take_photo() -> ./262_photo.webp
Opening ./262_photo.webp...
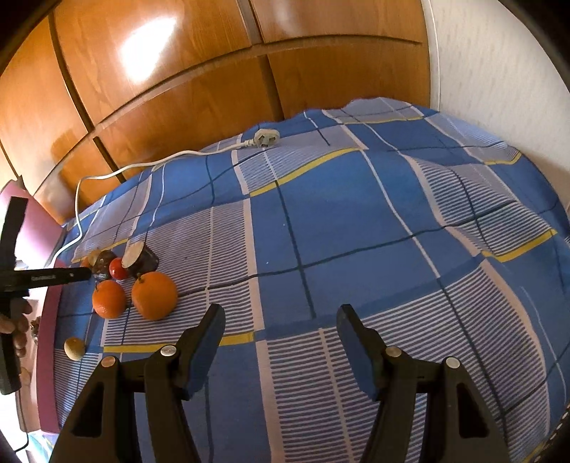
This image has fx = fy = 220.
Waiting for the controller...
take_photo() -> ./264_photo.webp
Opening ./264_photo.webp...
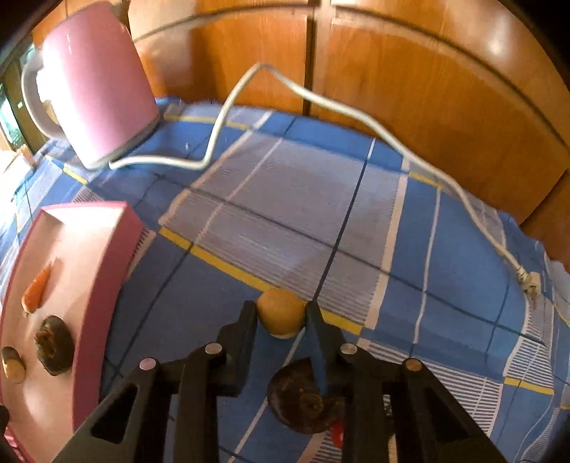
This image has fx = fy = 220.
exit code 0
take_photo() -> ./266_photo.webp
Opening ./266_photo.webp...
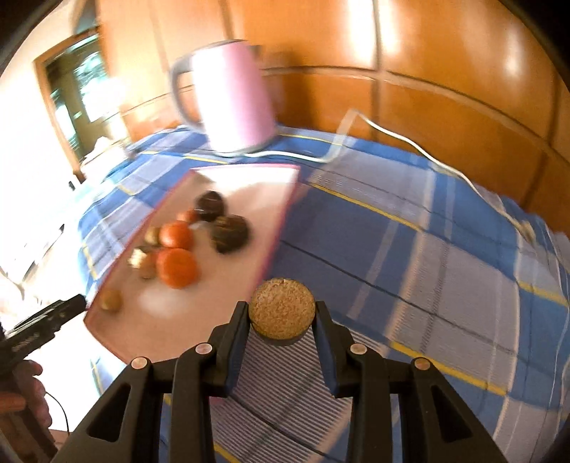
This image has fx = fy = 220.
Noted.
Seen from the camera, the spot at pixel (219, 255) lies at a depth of 9.1 inches.
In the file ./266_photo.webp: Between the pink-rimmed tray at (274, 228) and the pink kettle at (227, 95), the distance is 11.1 inches.
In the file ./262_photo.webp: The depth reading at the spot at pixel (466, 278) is 4.5 inches.
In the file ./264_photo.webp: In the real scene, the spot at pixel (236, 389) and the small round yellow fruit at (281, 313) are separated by 1.9 inches, point to point.
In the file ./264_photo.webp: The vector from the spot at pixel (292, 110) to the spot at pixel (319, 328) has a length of 10.7 inches.
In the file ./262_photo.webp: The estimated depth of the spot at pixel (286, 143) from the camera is 11.2 inches.
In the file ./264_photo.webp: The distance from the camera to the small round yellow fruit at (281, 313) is 4.2 inches.
